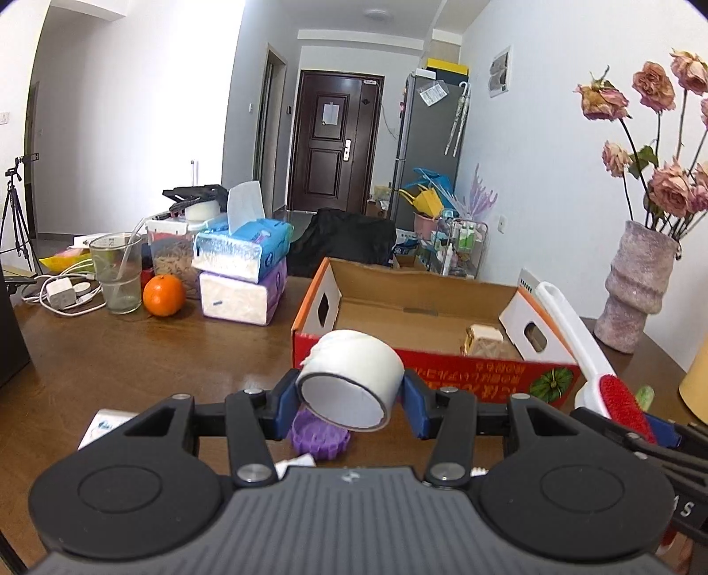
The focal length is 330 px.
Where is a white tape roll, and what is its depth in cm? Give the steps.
Position in the image: (350, 378)
Endpoints: (302, 364), (396, 394)
Size in the image = sqrt((396 - 302)^2 + (394 - 364)^2) = 99 px
Actual size ≈ 3.9 cm
Distance = focal length * actual size / size in the image = 330 * 3.9 / 99 = 13.0 cm
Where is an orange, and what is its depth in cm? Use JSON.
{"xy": [163, 294], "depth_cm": 39.3}
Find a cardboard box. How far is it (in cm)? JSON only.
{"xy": [421, 314], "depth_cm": 51.6}
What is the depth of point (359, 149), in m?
4.19
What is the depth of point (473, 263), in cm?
193.8
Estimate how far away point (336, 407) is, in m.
0.13
